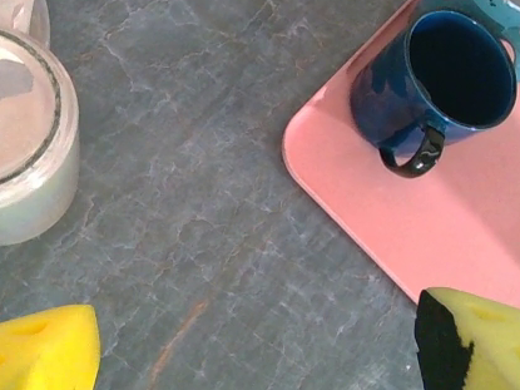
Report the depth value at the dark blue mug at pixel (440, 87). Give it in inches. approximately 15.5 in
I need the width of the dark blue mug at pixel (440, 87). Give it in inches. approximately 3.1 in
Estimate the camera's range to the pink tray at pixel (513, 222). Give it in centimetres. approximately 40.6 cm
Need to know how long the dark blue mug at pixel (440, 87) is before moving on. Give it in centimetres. approximately 11.3 cm
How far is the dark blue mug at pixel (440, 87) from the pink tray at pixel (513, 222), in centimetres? approximately 12.9 cm
